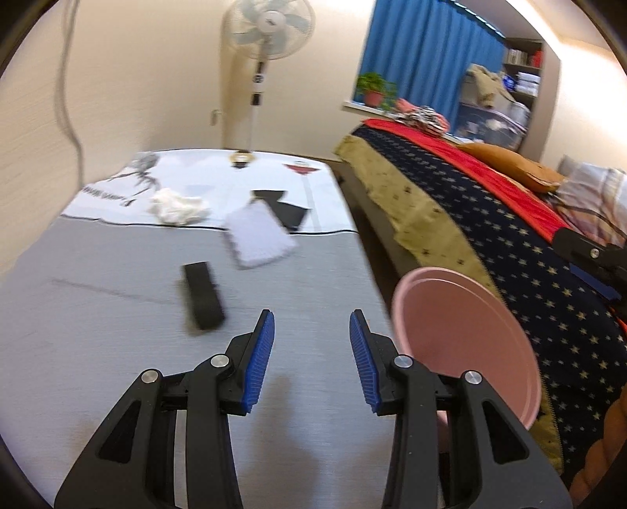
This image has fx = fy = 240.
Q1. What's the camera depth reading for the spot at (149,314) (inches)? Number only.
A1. 6.8

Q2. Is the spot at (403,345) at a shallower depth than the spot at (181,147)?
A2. yes

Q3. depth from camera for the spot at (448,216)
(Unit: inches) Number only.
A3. 17.2

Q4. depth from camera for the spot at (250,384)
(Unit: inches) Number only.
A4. 2.7

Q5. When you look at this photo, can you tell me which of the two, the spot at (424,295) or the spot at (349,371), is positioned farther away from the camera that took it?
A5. spot at (424,295)

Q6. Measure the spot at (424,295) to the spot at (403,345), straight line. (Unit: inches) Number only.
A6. 5.6

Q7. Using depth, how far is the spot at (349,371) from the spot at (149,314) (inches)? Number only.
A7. 6.9

